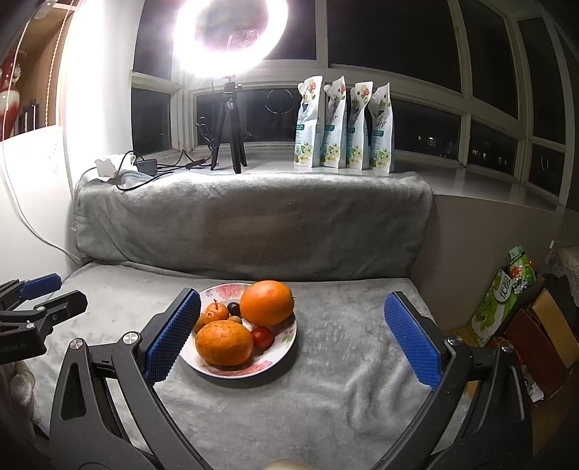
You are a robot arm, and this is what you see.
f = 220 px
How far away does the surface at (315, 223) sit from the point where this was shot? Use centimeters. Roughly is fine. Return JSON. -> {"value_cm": 38}
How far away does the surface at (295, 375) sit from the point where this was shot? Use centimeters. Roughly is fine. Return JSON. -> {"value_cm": 24}
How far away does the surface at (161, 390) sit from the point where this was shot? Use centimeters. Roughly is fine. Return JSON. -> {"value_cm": 19}
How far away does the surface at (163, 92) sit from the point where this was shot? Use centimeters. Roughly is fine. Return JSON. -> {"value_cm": 83}
